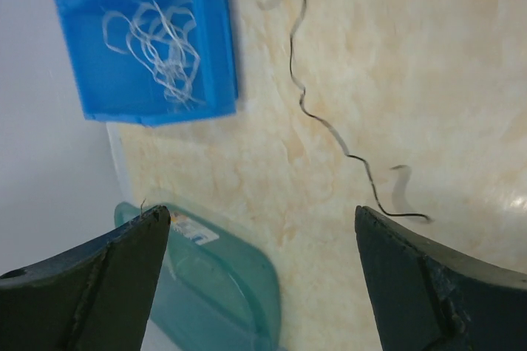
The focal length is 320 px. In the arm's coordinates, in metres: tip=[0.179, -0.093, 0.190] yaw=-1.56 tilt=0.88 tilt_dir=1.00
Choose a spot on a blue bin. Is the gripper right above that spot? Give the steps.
Blue bin: at (121, 94)
Going straight down, the gripper lands at: (417, 132)
Gap right in the image ≈ -0.408 m
Gap up in the image ≈ -0.014 m (as if seen from straight overhead; perspective puts the point's pixel above the landing spot)
Image right, in the arm's axes = (cos(yaw), sin(yaw)) = (cos(-1.56), sin(-1.56)) = (0.011, -1.000)
Image up, in the arm's axes = (-sin(yaw), cos(yaw)) = (1.000, 0.011)
Move = gap right × image right + gap up × image up = -0.408 × (0.011, -1.000) + (-0.014) × (1.000, 0.011) = (-0.018, 0.408) m
New position = tip + move = (0.179, -0.093) + (-0.018, 0.408) = (0.161, 0.315) m
Distance to move = √((-0.018)² + 0.408²) = 0.408 m
Lined up (within 0.02 m)? 0.408 ≥ 0.02, so no
